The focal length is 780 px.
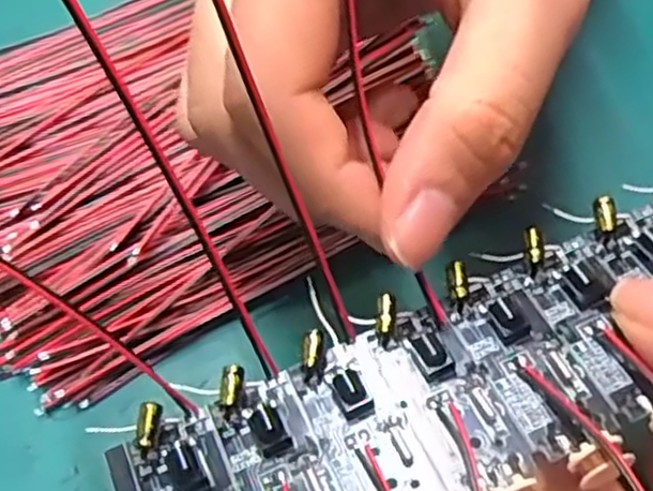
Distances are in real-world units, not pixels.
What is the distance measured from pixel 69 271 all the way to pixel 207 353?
0.041m

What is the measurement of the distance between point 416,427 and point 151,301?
0.295 ft

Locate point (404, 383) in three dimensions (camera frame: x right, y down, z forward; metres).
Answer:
(0.014, 0.025, 0.140)

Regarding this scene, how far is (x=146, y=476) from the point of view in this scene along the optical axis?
0.443 feet

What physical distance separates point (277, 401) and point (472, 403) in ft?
0.114

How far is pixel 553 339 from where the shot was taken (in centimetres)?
14.1

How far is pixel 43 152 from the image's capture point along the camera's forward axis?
0.216 meters

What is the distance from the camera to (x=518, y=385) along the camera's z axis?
0.136 metres

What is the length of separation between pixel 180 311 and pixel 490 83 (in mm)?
101

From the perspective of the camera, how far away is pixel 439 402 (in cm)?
13.6

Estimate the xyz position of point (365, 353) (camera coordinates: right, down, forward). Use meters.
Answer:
(0.007, 0.020, 0.145)

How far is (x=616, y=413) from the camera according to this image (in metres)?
0.131

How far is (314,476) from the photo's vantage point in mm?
131

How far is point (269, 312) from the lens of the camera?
0.675 ft

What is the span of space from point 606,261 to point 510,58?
43mm

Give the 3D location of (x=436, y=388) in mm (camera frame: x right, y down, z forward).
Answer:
(20, 26, 138)

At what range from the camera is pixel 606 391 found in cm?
13.3
